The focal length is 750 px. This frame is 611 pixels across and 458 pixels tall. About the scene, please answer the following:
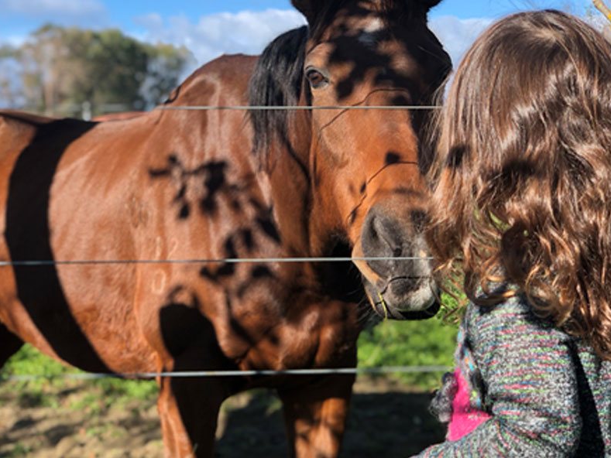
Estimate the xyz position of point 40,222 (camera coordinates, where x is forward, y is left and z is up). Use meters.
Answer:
(3.32, 1.18, 0.03)

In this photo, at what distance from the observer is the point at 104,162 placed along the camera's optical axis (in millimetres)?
3263

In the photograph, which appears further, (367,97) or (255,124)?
(255,124)

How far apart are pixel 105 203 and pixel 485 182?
7.16ft

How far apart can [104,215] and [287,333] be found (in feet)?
3.27

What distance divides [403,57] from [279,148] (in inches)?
22.8

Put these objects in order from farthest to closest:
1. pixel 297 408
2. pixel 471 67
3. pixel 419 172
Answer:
pixel 297 408, pixel 419 172, pixel 471 67

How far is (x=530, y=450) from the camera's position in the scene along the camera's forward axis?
119 cm

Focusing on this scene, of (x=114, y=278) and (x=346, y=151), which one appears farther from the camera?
(x=114, y=278)

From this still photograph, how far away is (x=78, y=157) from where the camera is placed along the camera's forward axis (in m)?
3.42

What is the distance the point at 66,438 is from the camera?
15.0 ft

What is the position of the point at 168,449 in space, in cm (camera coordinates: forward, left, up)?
(279, 51, -82)

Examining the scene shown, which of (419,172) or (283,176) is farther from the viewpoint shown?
(283,176)

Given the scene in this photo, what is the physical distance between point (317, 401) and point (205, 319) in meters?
0.68

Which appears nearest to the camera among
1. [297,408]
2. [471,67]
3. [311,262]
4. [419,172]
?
[471,67]

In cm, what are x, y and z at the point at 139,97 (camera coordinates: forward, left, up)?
(1780, 396, 312)

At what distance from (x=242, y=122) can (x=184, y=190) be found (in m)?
0.34

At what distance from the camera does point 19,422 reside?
16.1 feet

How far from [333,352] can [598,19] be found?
1507mm

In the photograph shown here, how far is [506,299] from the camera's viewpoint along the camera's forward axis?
4.01ft

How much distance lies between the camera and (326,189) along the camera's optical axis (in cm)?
246

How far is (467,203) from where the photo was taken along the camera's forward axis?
1299mm

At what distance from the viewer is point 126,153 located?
3184mm
